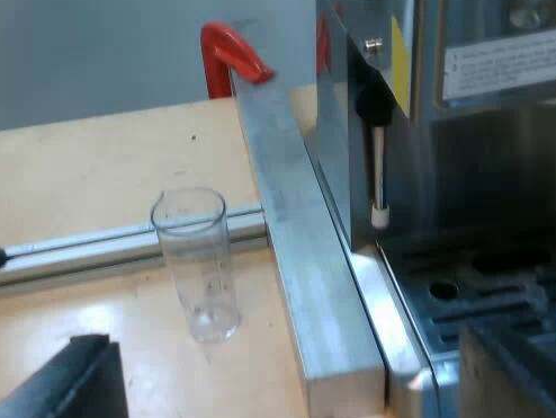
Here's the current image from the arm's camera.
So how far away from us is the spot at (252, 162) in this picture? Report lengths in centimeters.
Approx. 61.7 cm.

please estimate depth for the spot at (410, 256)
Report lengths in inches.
Approx. 19.4 in.

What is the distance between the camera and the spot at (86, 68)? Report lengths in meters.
Approx. 1.026 m.

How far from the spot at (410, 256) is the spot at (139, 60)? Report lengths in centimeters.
Approx. 66.5 cm.

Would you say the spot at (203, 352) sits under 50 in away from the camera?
Yes.

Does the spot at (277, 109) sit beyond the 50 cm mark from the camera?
Yes.

